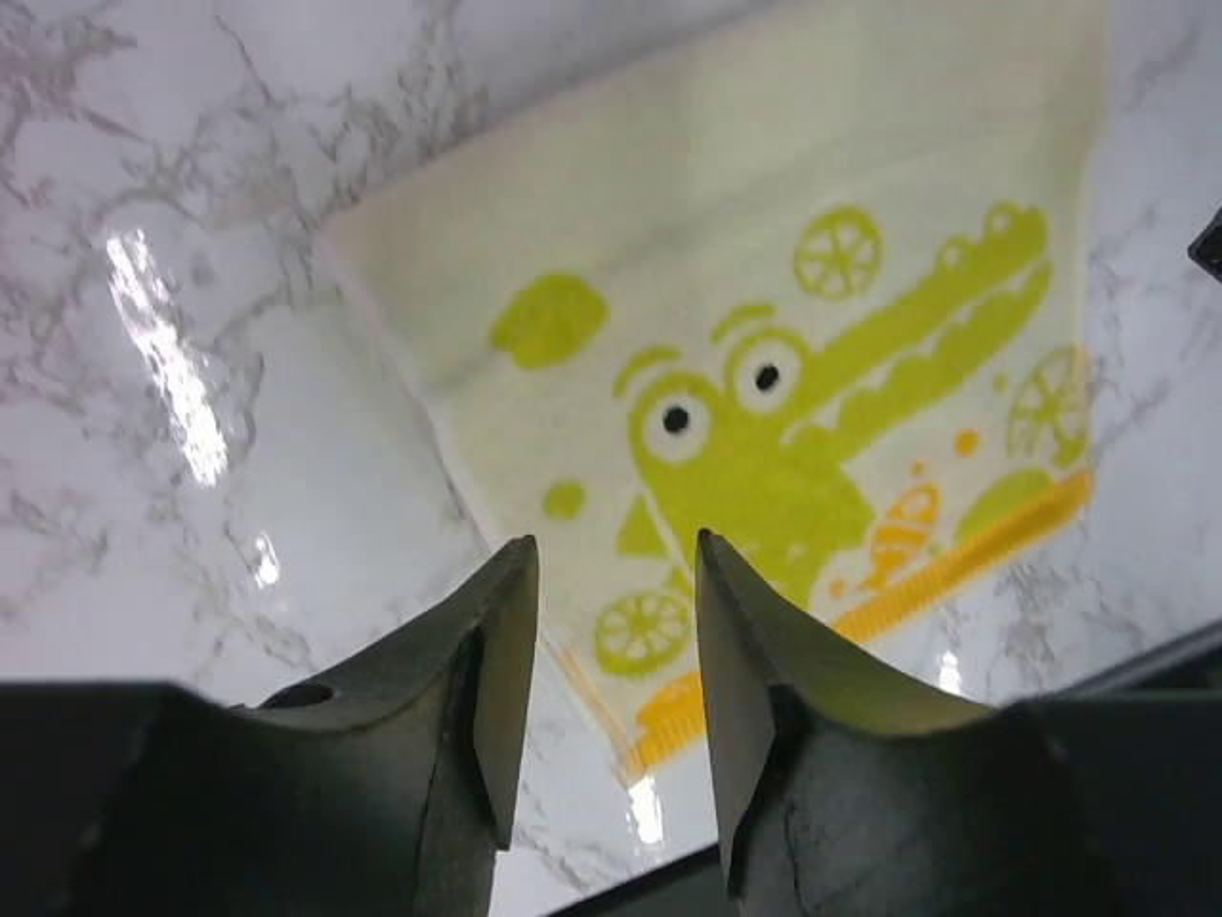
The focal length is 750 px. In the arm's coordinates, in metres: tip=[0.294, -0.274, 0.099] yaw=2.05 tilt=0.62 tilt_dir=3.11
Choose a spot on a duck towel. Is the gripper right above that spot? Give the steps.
Duck towel: at (749, 291)
Where the gripper would land: (519, 429)
Offset right in the image ≈ 0.077 m
Offset up in the image ≈ 0.038 m
Image right, in the arm's axes = (cos(yaw), sin(yaw)) = (cos(2.05), sin(2.05)) = (-0.461, 0.887)
Image up, in the arm's axes = (-sin(yaw), cos(yaw)) = (-0.887, -0.461)
Move = offset right × image right + offset up × image up = 0.077 × (-0.461, 0.887) + 0.038 × (-0.887, -0.461) = (-0.069, 0.051) m
New position = tip + move = (0.294, -0.274) + (-0.069, 0.051) = (0.225, -0.223) m
Distance to move = √((-0.069)² + 0.051²) = 0.086 m
Lined up (within 0.02 m)? 0.086 ≥ 0.02, so no
